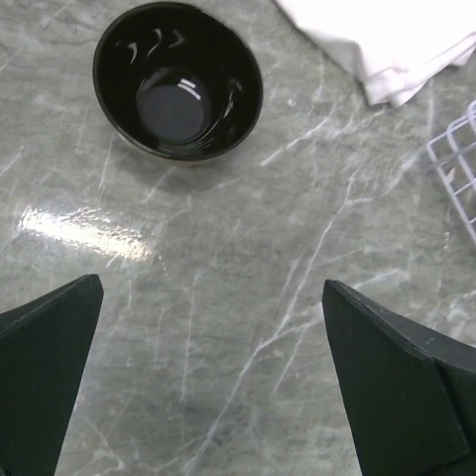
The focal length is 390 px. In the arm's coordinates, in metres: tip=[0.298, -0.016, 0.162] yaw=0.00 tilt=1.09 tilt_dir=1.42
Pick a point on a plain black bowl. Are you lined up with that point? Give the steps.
Plain black bowl: pixel (178, 83)
Going straight down, the gripper lands at: (163, 298)
Offset right in the image: about 0.003 m
Offset up in the image: about 0.167 m
Image right, in the arm's axes = (cos(yaw), sin(yaw)) = (cos(0.00), sin(0.00)) = (1.000, 0.000)
Image up, in the arm's axes = (-sin(yaw), cos(yaw)) = (0.000, 1.000)
Move = offset right * image right + offset up * image up = 0.003 * (1.000, 0.000) + 0.167 * (0.000, 1.000) = (0.003, 0.167) m
Goal = tip + move = (0.298, -0.016) + (0.003, 0.167) = (0.301, 0.151) m
Distance to move = sqrt(0.003^2 + 0.167^2) = 0.167 m
Lined up (within 0.02 m)? 0.167 >= 0.02, so no
